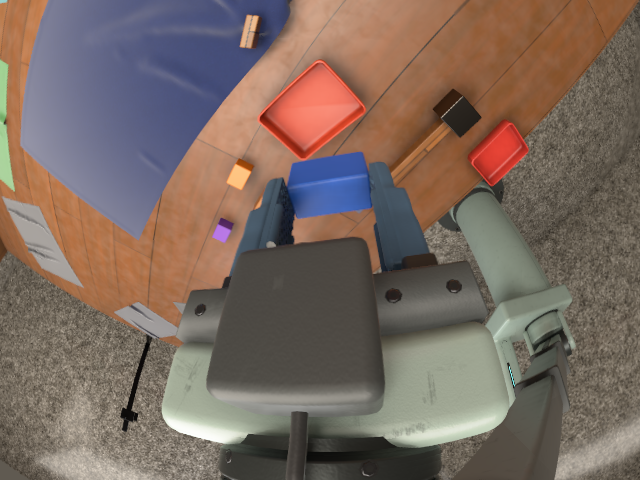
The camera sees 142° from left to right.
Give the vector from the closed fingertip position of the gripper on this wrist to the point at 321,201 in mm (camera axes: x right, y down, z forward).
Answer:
(-5, 8, 2)

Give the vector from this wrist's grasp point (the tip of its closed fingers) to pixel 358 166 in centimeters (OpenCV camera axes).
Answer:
(1.8, -1.3, -0.4)

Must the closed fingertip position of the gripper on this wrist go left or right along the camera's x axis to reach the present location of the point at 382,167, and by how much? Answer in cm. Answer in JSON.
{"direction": "right", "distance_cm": 2.8}

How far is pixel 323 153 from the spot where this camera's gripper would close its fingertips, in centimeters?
31.8

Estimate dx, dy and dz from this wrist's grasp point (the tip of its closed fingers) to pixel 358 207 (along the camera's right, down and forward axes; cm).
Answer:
(1.8, 1.1, 0.4)

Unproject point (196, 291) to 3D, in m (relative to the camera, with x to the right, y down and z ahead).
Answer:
(-0.044, 0.018, 0.083)

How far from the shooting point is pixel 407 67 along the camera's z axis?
0.331 m

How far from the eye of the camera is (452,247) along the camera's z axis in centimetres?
166.7

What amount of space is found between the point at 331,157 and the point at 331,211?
0.037 meters

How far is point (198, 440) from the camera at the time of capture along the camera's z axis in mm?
1490

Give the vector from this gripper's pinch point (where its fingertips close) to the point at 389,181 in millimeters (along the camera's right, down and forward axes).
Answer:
(29, 2, -31)

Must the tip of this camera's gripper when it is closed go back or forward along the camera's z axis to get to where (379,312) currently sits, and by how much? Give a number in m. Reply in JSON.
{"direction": "back", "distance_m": 0.090}

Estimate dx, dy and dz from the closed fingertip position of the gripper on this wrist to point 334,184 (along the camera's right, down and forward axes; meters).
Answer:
(0.003, -0.001, -0.007)

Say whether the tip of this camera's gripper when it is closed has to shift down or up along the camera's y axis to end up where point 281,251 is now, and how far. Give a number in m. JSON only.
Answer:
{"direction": "down", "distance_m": 0.034}

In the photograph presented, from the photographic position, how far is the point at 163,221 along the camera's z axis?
56.4 centimetres

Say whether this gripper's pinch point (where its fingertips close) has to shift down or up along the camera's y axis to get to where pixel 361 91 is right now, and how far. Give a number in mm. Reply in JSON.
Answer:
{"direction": "up", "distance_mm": 208}

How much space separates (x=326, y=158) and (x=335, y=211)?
37 millimetres

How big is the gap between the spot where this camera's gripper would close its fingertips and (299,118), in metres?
0.301

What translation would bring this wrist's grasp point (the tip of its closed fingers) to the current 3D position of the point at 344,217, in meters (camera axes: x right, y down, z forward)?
(0.047, -0.017, 0.396)

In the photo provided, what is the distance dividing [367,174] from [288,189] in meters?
0.047
